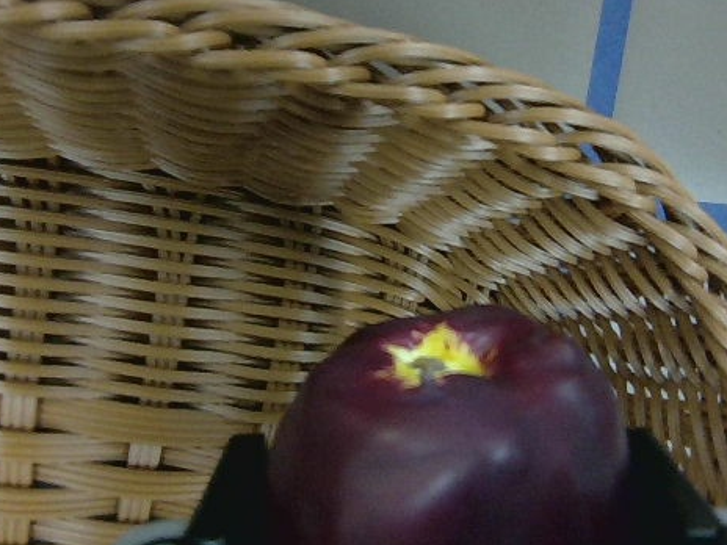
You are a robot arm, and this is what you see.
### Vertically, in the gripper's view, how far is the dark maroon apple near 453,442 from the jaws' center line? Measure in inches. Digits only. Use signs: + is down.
-0.9

